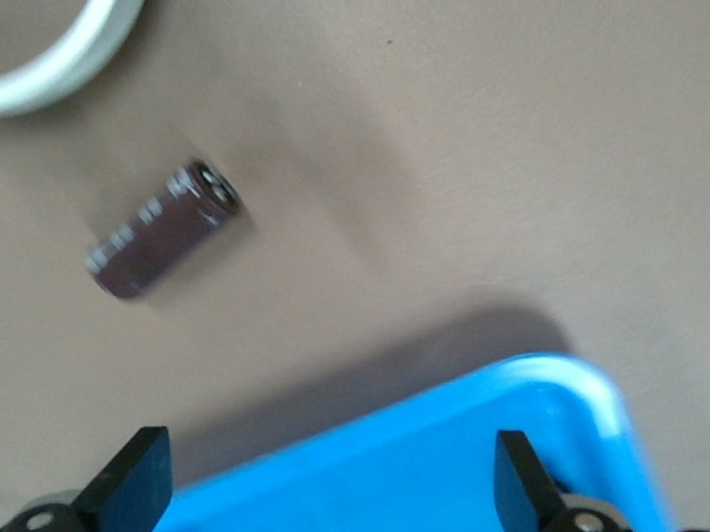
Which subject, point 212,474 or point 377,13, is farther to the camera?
point 212,474

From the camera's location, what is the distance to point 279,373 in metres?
0.26

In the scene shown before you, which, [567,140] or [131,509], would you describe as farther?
[567,140]

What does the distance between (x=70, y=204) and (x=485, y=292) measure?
189 millimetres

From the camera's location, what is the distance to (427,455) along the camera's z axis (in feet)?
0.89

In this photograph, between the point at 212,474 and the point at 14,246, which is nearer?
the point at 14,246

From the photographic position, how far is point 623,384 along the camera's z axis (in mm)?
259

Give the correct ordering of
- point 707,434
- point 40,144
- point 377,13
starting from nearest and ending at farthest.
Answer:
point 377,13 → point 40,144 → point 707,434

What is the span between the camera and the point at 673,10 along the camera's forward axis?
21.2cm

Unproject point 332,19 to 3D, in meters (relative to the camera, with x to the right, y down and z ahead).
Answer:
(-0.009, -0.099, 0.218)

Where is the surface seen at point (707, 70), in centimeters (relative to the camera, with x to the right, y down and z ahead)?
(14.4, -8.0, 21.7)

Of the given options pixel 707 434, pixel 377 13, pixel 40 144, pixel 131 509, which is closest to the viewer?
pixel 131 509

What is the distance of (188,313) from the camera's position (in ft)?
0.84

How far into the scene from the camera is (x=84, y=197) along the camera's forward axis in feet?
0.80

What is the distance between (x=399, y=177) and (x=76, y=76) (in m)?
0.13

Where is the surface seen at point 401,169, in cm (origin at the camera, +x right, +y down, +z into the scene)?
(2.0, -4.1, 23.4)

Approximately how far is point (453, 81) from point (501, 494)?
0.513ft

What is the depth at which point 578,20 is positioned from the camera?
0.21 metres

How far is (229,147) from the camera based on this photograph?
234 mm

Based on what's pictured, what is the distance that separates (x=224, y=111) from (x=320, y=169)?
0.154ft

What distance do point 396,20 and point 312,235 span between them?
9.6 cm

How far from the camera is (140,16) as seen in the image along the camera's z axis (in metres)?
0.22

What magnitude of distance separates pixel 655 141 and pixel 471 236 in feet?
0.28
